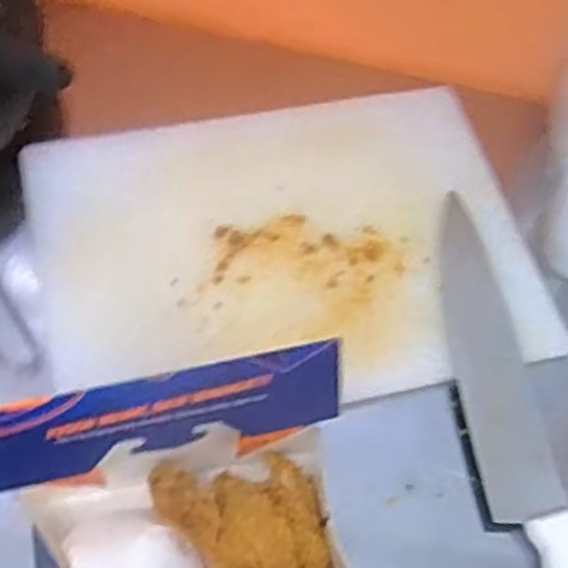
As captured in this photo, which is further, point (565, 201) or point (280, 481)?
point (565, 201)

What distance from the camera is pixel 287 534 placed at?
0.45 metres

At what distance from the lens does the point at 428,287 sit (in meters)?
0.58

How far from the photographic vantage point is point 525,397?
1.822 feet

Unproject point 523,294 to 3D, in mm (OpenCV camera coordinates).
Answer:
(169, 8, 579)

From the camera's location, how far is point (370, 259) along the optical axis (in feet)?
1.93

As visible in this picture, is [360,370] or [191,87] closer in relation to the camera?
[360,370]

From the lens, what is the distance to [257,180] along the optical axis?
2.044 ft

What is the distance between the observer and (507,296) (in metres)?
0.58

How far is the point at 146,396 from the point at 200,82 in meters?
0.45

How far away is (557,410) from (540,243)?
0.425 ft

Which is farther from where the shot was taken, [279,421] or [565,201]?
[565,201]

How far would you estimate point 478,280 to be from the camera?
1.915 feet

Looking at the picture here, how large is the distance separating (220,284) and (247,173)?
0.10 m

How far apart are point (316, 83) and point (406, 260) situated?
234mm

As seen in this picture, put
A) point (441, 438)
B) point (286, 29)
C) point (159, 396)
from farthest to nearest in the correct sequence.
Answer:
point (286, 29)
point (441, 438)
point (159, 396)

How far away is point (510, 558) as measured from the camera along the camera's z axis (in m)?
0.50

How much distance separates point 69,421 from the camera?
0.37 metres

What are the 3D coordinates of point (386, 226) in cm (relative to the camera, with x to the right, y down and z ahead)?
(7.5, -4.2, 60.6)

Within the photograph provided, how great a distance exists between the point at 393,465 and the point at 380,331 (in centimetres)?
9.3

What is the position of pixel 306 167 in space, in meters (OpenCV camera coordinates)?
(0.017, -0.089, 0.633)

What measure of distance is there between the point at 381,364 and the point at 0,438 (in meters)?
0.27

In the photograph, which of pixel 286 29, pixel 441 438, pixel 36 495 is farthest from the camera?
pixel 286 29
